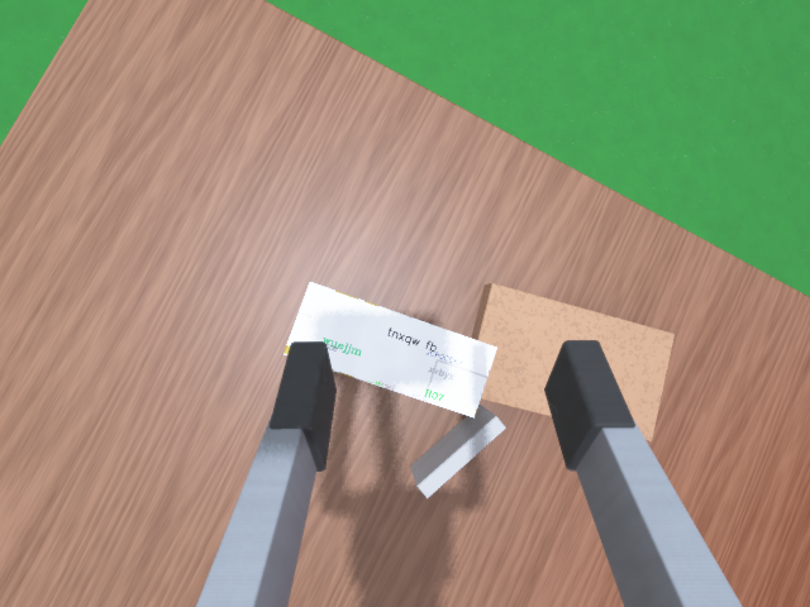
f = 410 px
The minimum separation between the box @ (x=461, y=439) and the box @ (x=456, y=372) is 2.0 cm.
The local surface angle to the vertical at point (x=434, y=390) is 90°.
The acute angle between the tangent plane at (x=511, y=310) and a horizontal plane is 0°.
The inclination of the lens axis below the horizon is 83°.
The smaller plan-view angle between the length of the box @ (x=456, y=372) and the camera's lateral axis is 19°.
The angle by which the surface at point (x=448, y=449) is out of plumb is 1°.
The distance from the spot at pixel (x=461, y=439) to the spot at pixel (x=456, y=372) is 6.8 cm.
